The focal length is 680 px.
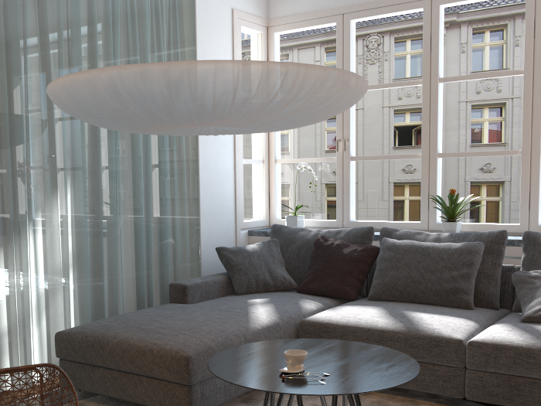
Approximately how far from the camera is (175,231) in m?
4.81

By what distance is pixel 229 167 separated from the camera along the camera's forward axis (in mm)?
5362

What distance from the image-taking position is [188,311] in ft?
13.2

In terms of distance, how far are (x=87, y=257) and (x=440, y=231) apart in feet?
8.35

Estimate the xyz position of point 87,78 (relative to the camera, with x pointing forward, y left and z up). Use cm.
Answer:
(264, 71, 48)

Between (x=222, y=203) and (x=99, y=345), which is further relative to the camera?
(x=222, y=203)

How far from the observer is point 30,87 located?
376 cm

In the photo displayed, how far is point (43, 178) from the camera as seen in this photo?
3833 millimetres

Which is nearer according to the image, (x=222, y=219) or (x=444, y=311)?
(x=444, y=311)

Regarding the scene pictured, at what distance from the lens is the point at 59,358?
392 centimetres

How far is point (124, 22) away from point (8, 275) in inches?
70.4

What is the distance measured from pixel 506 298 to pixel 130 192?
245 centimetres

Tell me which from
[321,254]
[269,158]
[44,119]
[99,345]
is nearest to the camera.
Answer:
[99,345]

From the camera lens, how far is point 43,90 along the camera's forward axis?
3.84 m

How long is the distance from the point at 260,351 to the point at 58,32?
2243 mm

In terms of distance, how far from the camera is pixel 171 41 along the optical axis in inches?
188

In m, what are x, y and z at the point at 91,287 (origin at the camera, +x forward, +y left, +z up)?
(4.14, 1.11, -0.52)

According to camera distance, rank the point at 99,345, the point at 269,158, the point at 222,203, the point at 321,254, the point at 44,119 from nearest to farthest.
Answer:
1. the point at 99,345
2. the point at 44,119
3. the point at 321,254
4. the point at 222,203
5. the point at 269,158

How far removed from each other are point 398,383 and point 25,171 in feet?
7.75

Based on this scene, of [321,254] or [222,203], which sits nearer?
[321,254]

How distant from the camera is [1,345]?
3576mm

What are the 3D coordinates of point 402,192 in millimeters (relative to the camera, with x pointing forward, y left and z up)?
(63382, -11928, 853)

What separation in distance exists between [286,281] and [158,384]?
163 cm
